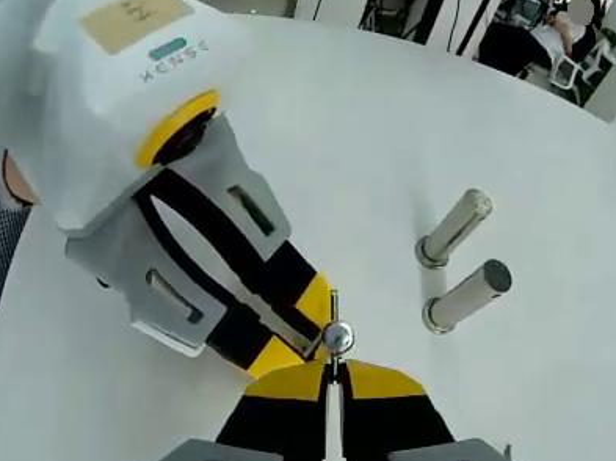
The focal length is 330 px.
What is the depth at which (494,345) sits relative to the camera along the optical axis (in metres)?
0.194

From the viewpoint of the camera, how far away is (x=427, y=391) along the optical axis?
0.172 meters

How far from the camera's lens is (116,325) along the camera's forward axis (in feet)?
0.530

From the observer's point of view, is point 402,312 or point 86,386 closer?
point 86,386

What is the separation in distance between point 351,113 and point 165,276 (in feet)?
0.793

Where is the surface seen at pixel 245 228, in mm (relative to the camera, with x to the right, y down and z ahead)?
(-26, -1, 136)

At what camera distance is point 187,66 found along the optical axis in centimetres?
5.9

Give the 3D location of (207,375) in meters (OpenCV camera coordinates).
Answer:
(-0.053, 0.077, 0.159)

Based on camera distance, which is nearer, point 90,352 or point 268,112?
point 90,352

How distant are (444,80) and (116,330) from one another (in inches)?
17.46

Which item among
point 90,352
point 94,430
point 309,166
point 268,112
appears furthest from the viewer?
point 268,112

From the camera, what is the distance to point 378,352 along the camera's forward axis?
0.597 ft

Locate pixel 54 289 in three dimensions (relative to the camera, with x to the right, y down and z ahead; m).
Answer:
(-0.160, 0.039, 0.162)

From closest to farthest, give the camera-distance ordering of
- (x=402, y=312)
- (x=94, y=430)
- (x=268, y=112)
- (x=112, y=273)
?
(x=112, y=273)
(x=94, y=430)
(x=402, y=312)
(x=268, y=112)

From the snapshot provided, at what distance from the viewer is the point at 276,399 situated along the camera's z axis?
8.4 cm

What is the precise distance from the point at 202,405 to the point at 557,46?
250.8cm

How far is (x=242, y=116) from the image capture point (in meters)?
0.269

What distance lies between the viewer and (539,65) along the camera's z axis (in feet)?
5.145

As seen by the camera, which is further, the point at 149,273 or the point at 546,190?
the point at 546,190

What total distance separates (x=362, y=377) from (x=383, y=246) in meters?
0.133

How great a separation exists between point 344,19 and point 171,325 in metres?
2.014

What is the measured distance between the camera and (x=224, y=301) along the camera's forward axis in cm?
12.6

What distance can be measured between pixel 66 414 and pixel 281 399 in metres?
0.144
